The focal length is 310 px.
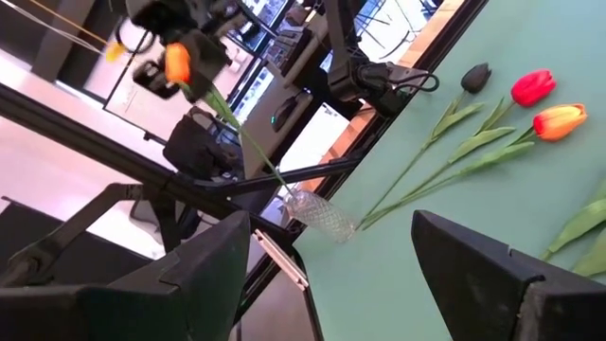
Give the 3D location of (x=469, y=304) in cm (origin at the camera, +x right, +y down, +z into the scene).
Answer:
(4.0, 3.3, 7.6)

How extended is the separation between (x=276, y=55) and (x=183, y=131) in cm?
133.8

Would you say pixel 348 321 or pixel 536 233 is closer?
pixel 536 233

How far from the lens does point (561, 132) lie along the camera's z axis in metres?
0.326

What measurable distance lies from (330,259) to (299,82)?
57.2 centimetres

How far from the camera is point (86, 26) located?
268.5 cm

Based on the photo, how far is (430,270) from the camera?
9.4 cm

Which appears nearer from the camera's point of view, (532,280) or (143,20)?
(532,280)

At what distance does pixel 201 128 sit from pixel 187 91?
1.957m

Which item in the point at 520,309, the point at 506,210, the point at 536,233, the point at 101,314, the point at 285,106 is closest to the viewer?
the point at 101,314

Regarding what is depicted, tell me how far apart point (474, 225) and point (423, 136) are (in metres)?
0.191

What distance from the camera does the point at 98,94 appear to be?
9.568ft

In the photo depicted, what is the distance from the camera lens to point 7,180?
2.497 metres

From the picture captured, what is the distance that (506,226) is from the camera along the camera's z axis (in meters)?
0.340

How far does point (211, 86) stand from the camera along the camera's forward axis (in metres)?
0.375

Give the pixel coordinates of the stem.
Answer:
[252, 141]

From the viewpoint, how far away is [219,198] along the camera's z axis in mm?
587

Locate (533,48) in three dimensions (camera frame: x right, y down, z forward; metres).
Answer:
(0.317, -0.171, 0.429)
